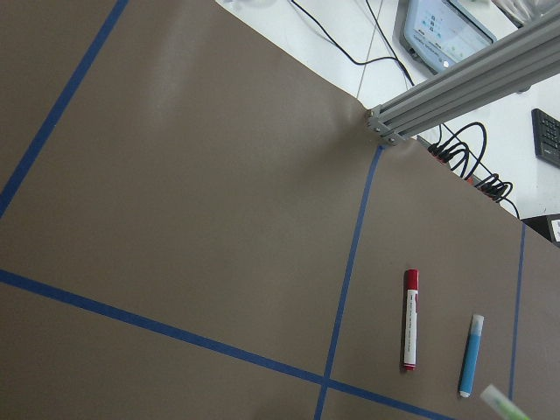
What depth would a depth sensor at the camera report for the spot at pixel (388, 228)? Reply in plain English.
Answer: It's 618mm away.
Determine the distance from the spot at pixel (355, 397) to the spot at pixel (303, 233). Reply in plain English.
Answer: I'd say 225mm.
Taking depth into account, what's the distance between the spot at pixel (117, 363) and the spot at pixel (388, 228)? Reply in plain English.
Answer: About 411mm, straight-line.
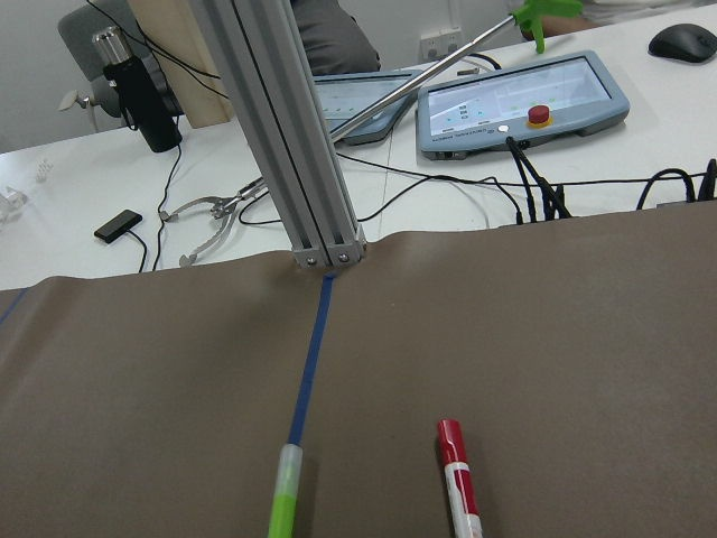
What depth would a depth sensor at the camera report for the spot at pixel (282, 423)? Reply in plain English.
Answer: It's 394mm away.
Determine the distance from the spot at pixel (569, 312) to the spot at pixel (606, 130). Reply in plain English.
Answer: I'd say 454mm.
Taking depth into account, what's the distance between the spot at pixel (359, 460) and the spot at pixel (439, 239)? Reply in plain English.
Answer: About 227mm, straight-line.
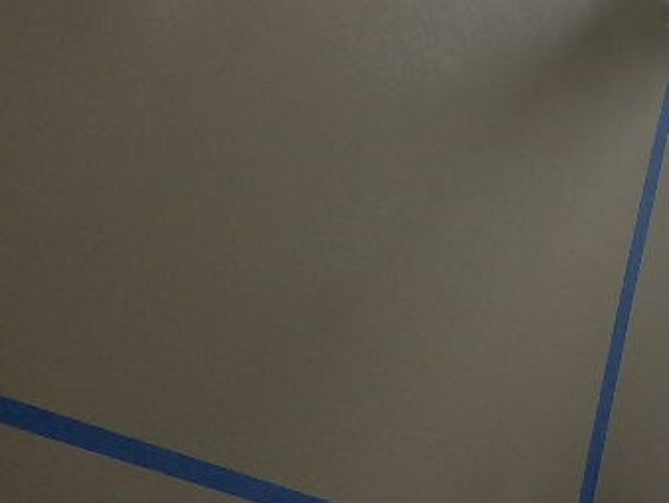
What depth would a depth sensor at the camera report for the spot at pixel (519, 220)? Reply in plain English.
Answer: It's 517mm away.
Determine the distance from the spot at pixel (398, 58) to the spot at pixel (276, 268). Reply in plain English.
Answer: I'd say 137mm.
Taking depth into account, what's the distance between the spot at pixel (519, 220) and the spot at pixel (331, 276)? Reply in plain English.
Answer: About 122mm, straight-line.
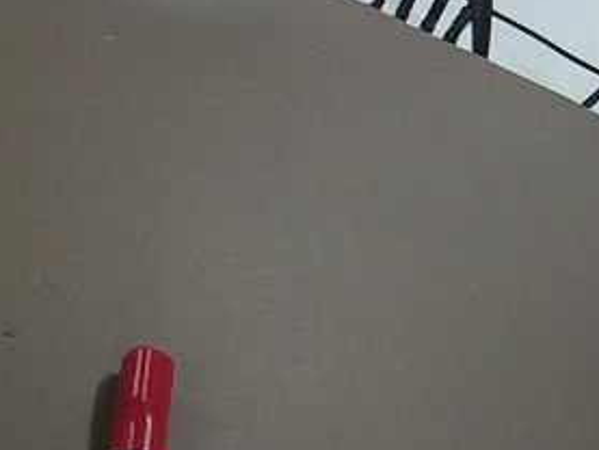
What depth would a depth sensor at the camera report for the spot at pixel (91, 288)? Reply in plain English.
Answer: It's 300mm away.
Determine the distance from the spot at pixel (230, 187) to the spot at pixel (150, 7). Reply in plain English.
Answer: I'd say 84mm.
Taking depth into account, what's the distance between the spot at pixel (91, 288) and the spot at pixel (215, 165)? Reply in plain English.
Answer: About 71mm, straight-line.
